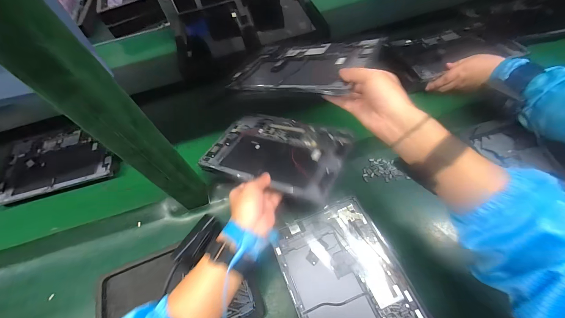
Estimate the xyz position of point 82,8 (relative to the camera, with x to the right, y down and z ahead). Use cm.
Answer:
(-73.6, -55.1, 89.0)

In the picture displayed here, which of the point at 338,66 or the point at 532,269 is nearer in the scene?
the point at 532,269

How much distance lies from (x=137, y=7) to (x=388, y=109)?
88.9cm

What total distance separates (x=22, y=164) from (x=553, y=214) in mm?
891

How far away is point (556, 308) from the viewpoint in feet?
0.68

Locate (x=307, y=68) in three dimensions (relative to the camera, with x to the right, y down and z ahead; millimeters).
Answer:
(43, -155, 414)

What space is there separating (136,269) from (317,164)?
1.164 ft

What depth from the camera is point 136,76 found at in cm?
62.2

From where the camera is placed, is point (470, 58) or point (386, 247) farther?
point (470, 58)

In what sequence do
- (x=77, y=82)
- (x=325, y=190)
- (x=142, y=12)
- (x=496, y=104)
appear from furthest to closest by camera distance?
1. (x=142, y=12)
2. (x=496, y=104)
3. (x=325, y=190)
4. (x=77, y=82)

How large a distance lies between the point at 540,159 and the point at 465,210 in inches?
11.56

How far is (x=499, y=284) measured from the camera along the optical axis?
10.51 inches

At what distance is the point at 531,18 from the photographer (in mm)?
651

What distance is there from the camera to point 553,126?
0.39 metres

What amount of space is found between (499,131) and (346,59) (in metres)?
0.33

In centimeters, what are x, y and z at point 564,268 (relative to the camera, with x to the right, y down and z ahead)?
(24.5, 9.5, 21.0)

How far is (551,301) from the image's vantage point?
0.21 meters

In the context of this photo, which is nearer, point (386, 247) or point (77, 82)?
point (77, 82)

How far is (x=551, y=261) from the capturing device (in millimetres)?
216

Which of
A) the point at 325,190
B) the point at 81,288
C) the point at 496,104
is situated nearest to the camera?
the point at 325,190

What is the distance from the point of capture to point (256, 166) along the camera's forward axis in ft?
1.41

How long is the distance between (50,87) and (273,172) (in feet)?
0.94

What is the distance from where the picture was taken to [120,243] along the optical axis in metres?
0.44
